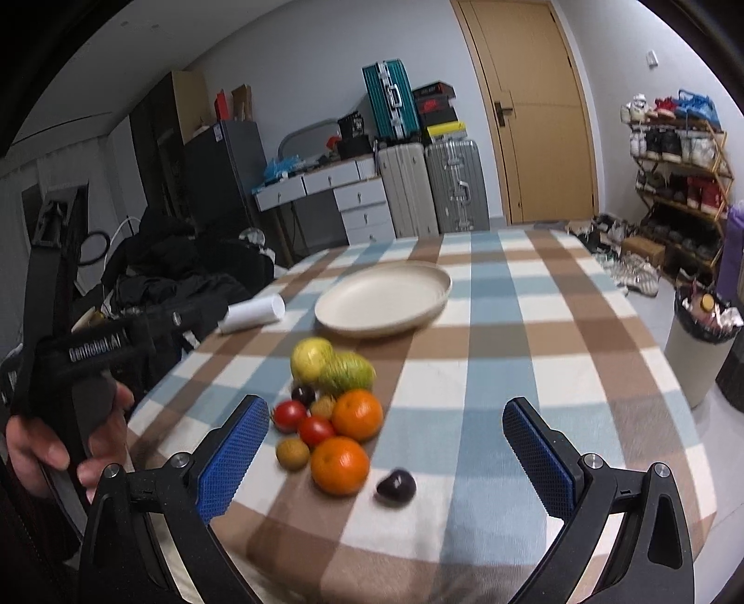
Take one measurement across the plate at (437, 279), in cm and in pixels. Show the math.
Real size ~ 20.4 cm
Opposite edges: (315, 313), (451, 287)
Apparent size = sqrt((451 - 315)**2 + (313 - 287)**2) = 138 px
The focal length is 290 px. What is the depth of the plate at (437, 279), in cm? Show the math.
Distance from the camera = focal length * real size / apparent size = 290 * 20.4 / 138 = 42.9 cm
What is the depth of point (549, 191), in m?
2.33
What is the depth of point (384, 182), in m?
1.96
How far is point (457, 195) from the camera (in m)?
1.94
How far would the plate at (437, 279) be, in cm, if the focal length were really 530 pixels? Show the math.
Distance from the camera = focal length * real size / apparent size = 530 * 20.4 / 138 = 78.3 cm
